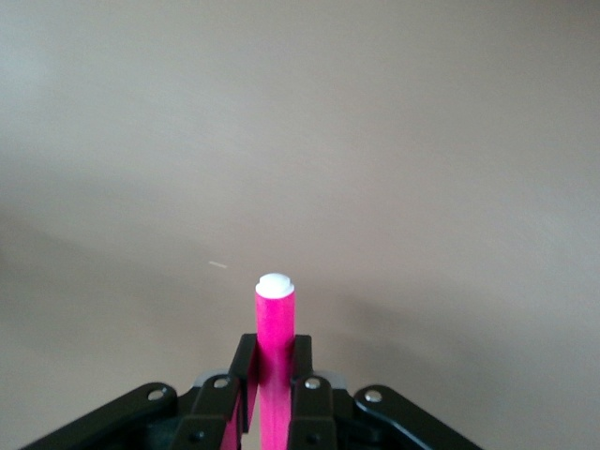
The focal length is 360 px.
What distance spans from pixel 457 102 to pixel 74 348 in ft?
1.11

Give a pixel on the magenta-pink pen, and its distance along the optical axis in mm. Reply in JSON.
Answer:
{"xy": [276, 323], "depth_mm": 140}

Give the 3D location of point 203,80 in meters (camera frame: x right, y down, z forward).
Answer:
(-0.072, -0.107, 0.265)

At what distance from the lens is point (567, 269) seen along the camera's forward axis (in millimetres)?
244

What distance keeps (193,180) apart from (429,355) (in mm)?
212

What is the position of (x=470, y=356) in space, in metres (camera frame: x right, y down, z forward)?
(0.118, 0.091, 0.252)

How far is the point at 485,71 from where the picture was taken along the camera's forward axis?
0.24 metres

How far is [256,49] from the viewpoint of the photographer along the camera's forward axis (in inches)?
10.24

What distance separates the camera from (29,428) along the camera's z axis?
0.29m

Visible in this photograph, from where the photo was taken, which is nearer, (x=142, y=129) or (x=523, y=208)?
(x=523, y=208)

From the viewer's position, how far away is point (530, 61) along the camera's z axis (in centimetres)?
24.2

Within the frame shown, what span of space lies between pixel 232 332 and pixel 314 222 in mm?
102

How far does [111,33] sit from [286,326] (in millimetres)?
264

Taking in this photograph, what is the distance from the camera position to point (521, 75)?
0.798ft

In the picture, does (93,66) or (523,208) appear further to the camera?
(93,66)

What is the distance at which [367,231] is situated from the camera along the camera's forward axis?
0.26 meters

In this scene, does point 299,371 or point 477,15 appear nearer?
point 299,371

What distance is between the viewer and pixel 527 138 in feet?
0.80
